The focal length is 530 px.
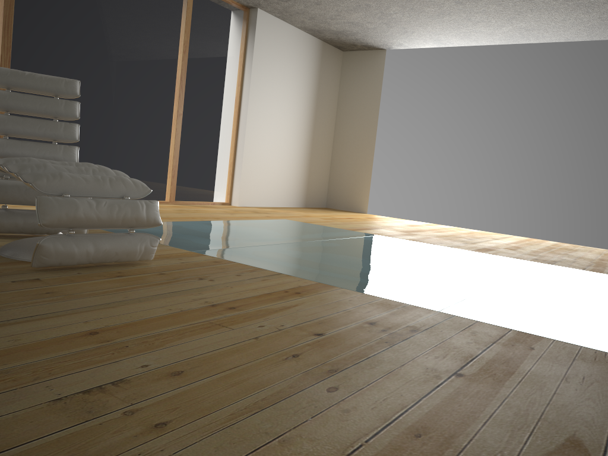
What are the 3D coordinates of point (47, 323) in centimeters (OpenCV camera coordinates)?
(-73, 32, 150)

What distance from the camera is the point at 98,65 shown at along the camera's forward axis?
4.94 m

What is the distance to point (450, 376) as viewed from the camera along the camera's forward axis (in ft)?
4.68

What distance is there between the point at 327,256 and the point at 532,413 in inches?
82.9

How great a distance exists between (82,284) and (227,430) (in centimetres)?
120

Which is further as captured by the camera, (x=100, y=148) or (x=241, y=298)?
(x=100, y=148)

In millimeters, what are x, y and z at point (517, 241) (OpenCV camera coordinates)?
(2425, 331, 5979)

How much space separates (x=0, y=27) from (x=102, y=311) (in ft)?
11.7

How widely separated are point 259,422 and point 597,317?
6.33 feet

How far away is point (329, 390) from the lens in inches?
48.9

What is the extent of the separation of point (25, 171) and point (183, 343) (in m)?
1.28

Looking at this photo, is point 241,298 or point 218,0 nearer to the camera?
point 241,298

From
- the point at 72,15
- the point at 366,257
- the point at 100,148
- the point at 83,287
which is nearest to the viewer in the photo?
the point at 83,287

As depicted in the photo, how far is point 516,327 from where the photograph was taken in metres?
2.04

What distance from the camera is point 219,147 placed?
6.42m

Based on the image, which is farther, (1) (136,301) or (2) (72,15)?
(2) (72,15)

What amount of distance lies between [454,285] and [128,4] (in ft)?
13.7

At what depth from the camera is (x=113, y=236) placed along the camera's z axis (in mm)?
2323

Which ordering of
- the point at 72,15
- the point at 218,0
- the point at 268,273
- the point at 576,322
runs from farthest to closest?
the point at 218,0
the point at 72,15
the point at 268,273
the point at 576,322

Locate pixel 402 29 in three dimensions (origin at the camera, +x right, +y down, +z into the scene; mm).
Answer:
(1246, -2319, 6676)

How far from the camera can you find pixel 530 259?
14.3 feet

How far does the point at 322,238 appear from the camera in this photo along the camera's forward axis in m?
4.20

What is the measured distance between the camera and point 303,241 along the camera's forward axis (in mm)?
3922
